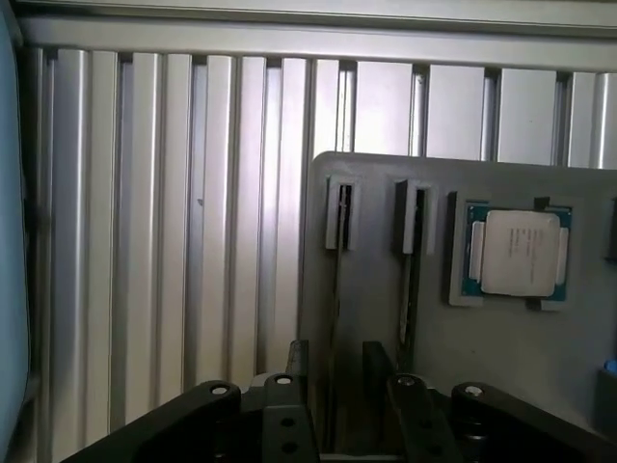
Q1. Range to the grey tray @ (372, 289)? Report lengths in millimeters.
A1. Approximately 201mm.

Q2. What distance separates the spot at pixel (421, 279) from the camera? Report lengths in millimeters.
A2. Approximately 200mm.

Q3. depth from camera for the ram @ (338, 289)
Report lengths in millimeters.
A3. Approximately 198mm.

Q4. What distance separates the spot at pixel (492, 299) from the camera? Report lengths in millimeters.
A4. Approximately 200mm.

